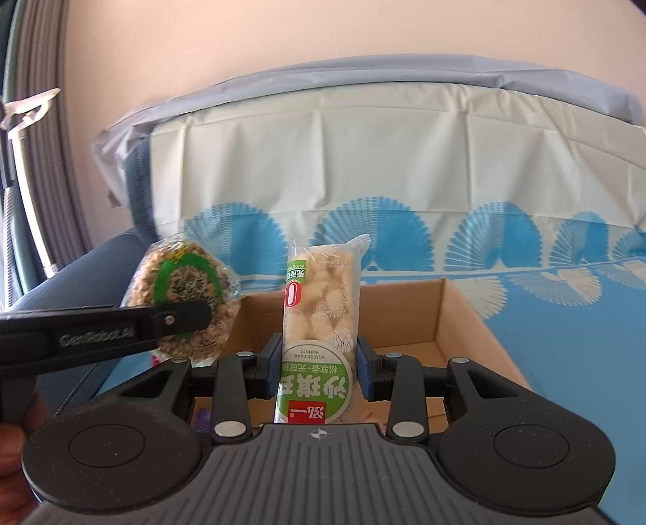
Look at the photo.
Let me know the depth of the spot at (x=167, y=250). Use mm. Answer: 168 mm
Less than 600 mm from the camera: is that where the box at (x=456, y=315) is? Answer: yes
